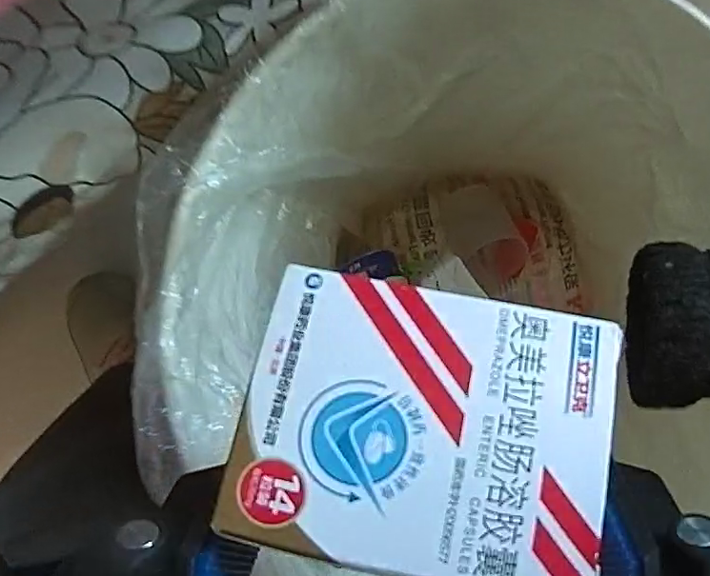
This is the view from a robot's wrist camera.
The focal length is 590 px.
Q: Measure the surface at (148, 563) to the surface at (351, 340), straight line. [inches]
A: It's about 1.8 in.
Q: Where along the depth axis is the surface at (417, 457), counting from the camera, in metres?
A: I'd estimate 0.078 m.
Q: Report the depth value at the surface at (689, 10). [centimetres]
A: Estimated at 15.4 cm.
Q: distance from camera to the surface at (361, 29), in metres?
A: Roughly 0.180 m from the viewpoint.
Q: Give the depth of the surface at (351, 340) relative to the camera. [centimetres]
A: Close to 8.6 cm.
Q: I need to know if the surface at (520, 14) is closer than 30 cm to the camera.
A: Yes
